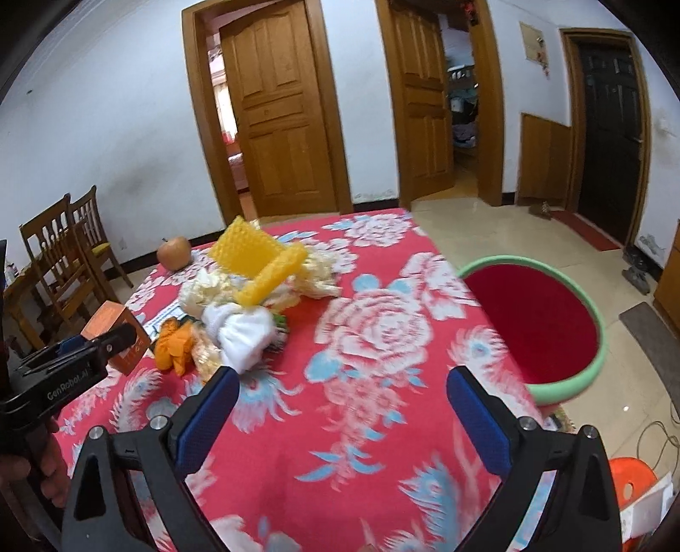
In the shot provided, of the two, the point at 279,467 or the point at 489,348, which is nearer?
the point at 279,467

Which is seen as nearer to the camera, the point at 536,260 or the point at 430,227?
the point at 536,260

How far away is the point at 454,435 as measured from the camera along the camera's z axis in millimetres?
154

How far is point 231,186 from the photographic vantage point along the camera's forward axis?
1757mm

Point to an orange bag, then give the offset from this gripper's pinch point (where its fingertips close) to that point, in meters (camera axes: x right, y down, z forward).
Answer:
(177, 344), offset (-0.168, 0.014, 0.095)

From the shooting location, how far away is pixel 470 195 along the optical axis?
213.8 centimetres

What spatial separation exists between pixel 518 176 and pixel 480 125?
1.835 ft

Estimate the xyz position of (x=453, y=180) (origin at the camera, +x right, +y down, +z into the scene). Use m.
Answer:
(1.167, -1.198, 2.351)

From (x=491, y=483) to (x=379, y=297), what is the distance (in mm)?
218

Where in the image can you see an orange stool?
[633, 476]

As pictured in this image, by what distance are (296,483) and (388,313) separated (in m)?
0.184

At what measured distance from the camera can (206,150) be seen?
1.441 m

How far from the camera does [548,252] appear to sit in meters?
1.272

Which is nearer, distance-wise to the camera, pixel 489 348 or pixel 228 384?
pixel 228 384

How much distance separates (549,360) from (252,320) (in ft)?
1.487

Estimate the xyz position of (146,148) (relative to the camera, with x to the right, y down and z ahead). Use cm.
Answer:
(-145.4, -109.6, 130.7)

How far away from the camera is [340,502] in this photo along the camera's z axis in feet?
0.423

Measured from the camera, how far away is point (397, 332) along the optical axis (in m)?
0.244

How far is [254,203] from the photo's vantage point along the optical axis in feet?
7.160
